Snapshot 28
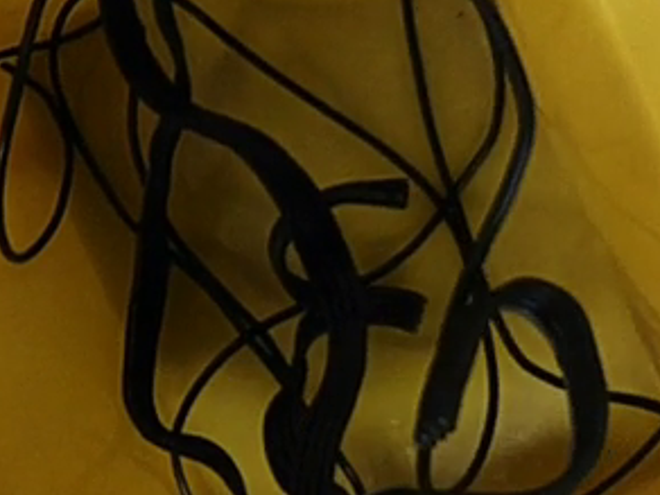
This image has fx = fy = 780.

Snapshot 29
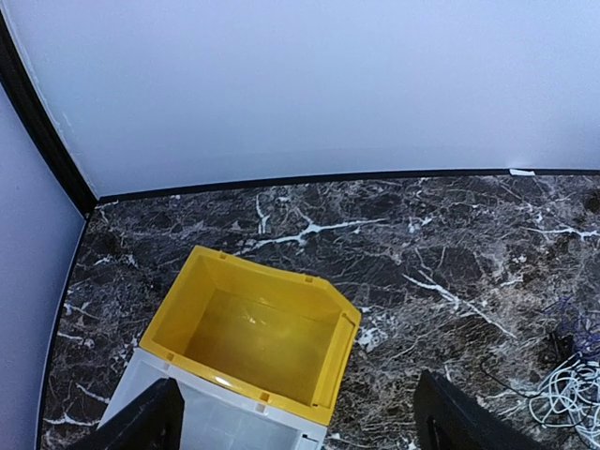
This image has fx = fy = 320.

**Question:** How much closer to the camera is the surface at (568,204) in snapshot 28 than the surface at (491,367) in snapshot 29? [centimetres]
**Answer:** 14.8 cm

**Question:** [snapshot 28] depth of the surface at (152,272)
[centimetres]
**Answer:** 15.3 cm

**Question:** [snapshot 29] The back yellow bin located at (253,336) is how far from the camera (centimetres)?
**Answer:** 33.7 cm

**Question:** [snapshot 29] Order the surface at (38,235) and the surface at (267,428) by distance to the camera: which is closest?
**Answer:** the surface at (267,428)

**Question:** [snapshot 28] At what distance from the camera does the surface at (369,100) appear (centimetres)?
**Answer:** 15.1 cm

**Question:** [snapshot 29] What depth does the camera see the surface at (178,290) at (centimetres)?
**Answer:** 29.2 cm

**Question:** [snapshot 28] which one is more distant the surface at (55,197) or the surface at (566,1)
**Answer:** the surface at (55,197)

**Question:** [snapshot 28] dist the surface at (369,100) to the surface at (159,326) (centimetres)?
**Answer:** 6.2 cm

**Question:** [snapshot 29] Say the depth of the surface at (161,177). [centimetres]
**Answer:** 49.5 cm

